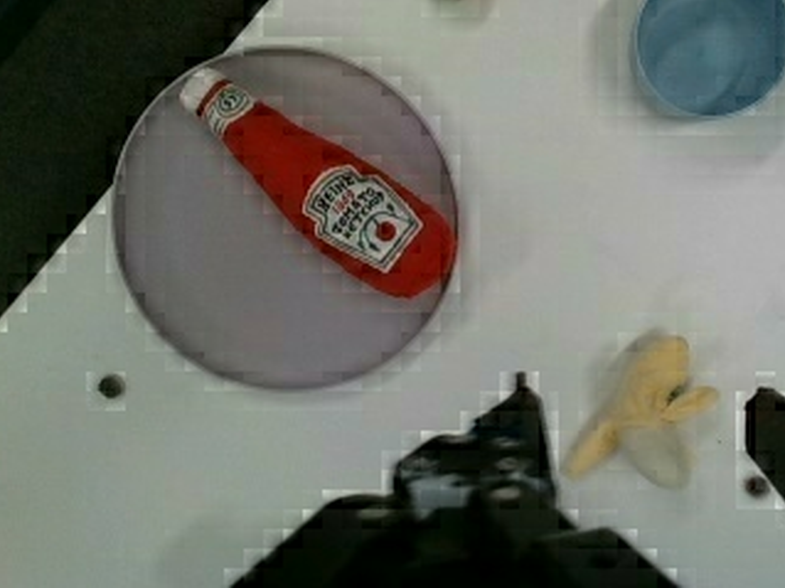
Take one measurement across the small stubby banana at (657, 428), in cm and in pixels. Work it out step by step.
Physical size ≈ 7.2 cm
Opposite edges: (611, 396), (689, 450)
Size in the image = √((689 − 611)² + (450 − 396)²) = 95 px
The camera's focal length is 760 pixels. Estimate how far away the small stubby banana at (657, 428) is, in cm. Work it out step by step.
Depth = focal length × physical size / size in the image = 760 × 7.2 / 95 = 57.6 cm
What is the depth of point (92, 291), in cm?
57.6
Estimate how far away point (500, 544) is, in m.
0.10
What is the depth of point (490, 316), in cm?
57.7
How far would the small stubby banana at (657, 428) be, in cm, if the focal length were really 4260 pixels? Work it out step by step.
Depth = focal length × physical size / size in the image = 4260 × 7.2 / 95 = 322.9 cm
